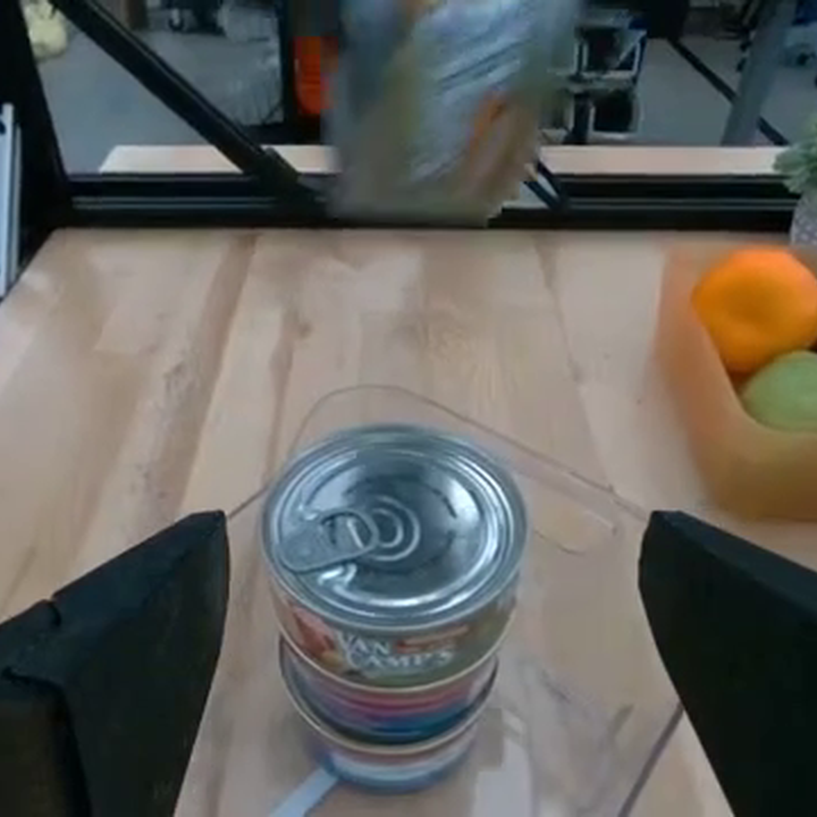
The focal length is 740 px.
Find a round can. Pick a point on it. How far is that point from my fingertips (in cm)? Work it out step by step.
Where the fingertips would meet: at (430, 540), depth ≈ 10.9 cm
Round can: at (393, 520), depth ≈ 22.2 cm
Forward = object depth - fingertip depth = 22.2 - 10.9 = 11.3 cm
Right of the fingertips ≈ 0.0 cm
Down from the fingertips ≈ 1.3 cm
Distance = √(forward² + right² + down²) = √(11.3² + 0.0² + 1.3²) = 11.4 cm
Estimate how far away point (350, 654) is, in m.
0.207
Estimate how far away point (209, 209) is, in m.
0.635
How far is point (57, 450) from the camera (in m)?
0.431
